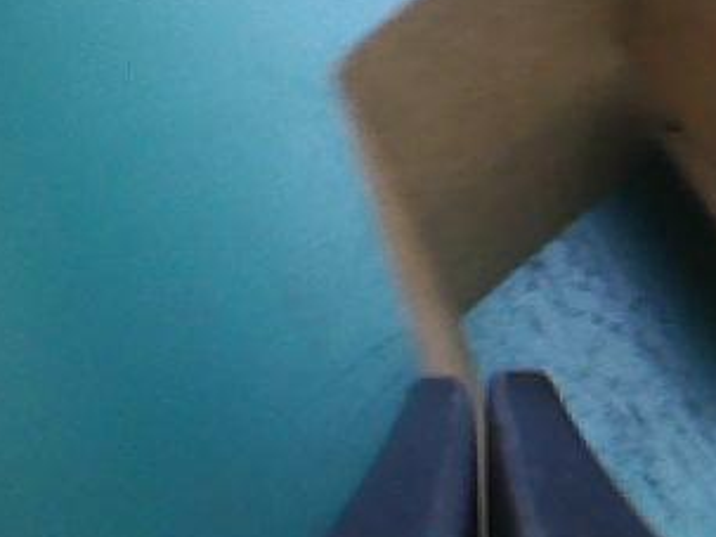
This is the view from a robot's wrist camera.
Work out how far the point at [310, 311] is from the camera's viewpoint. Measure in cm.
It's 39.5 centimeters away.
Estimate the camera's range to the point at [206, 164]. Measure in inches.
It's roughly 16.1 inches from the lens.
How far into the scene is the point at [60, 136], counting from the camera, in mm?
418 millimeters from the camera.
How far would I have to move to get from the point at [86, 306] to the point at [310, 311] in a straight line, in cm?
The distance is about 7.5 centimeters.
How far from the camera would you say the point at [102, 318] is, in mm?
It's roughly 404 millimeters from the lens.
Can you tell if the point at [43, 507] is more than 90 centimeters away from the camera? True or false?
False.
